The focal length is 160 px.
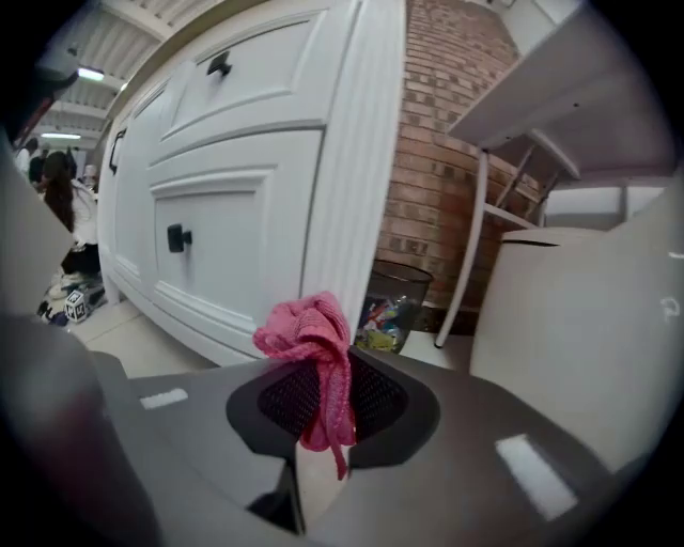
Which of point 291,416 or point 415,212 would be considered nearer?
point 291,416

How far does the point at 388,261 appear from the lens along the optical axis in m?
0.619

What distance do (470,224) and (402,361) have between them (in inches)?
28.27

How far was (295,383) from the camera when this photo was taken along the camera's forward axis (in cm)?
7.5

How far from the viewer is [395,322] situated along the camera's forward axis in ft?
1.564

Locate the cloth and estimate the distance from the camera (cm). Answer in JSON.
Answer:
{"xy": [314, 358], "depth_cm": 9.1}

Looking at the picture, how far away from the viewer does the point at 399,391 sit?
58 mm

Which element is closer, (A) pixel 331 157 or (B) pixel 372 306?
(A) pixel 331 157

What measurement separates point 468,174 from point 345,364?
0.788m

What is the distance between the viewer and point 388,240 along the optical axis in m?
0.606

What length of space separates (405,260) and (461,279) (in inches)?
8.61

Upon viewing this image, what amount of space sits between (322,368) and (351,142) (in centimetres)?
15.6

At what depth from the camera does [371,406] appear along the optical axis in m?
0.074

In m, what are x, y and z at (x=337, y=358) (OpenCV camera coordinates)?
(-0.002, 0.055, 0.093)

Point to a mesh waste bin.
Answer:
[393, 310]

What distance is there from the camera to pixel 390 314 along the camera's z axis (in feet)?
1.537

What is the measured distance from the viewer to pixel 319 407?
9.5 centimetres

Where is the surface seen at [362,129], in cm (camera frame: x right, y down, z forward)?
(1.6, -10.1, 9.4)
